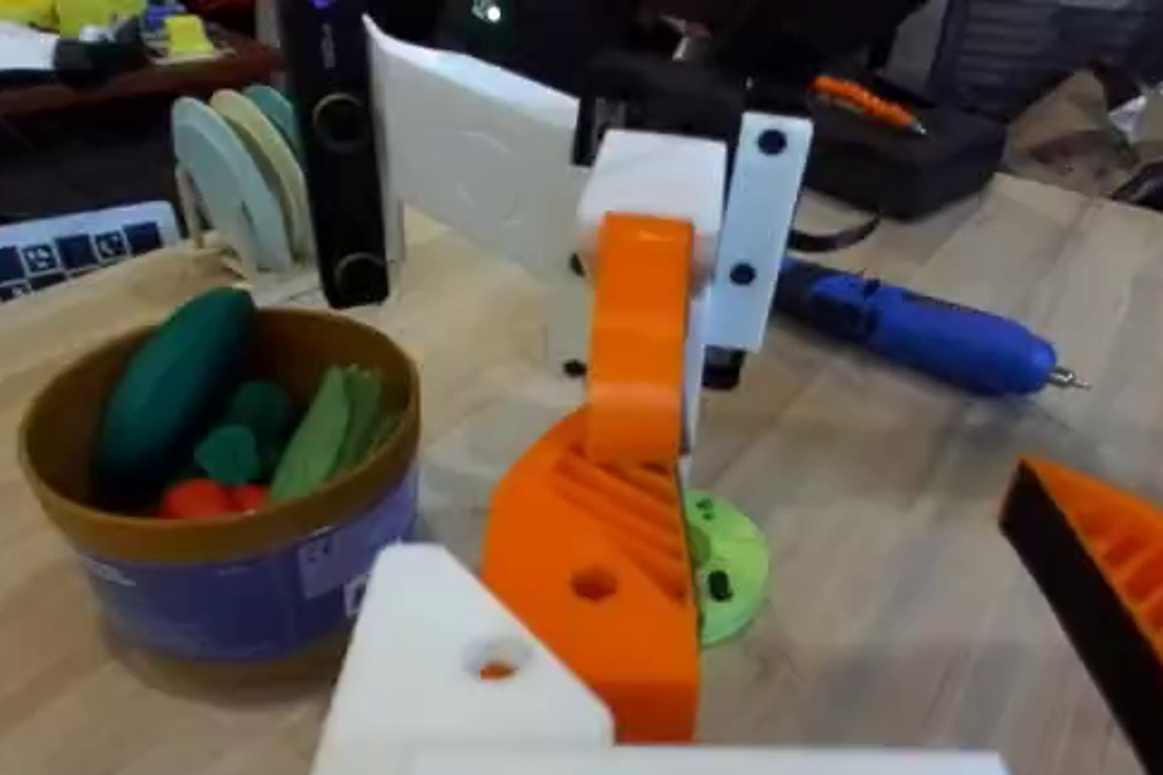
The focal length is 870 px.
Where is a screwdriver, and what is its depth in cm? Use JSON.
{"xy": [927, 333], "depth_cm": 53.3}
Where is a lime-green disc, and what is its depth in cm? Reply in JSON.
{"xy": [728, 548], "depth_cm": 38.8}
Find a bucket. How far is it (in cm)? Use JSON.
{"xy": [235, 587], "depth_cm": 28.4}
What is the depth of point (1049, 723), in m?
0.348
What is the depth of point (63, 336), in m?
0.529
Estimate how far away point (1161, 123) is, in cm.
140.8
